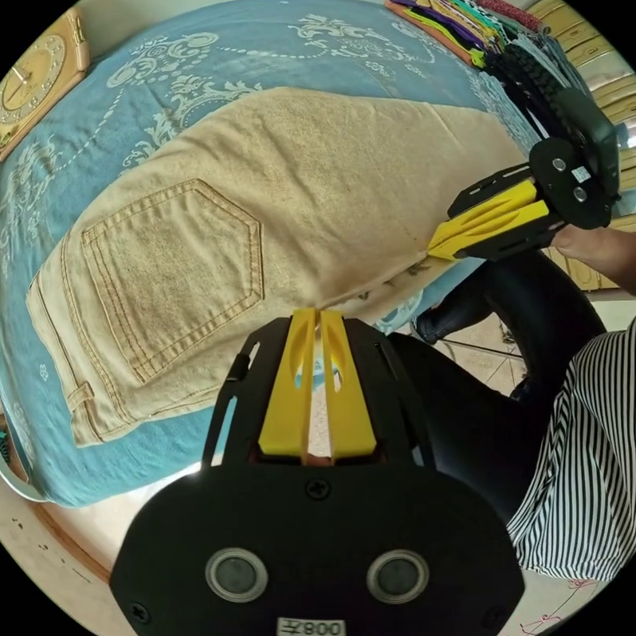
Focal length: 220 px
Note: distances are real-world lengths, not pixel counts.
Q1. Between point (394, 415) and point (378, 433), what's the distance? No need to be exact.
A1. 1 cm

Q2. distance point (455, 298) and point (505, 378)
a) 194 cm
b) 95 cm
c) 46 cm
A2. b

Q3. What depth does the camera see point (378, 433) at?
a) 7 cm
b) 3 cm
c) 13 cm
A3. a

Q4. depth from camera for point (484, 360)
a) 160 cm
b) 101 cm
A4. b

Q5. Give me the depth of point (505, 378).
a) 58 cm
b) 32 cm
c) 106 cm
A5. c

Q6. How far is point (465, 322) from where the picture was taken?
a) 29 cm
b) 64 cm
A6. b

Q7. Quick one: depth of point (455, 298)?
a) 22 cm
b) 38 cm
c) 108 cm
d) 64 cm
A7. d

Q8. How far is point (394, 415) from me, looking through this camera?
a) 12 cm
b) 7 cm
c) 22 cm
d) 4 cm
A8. b

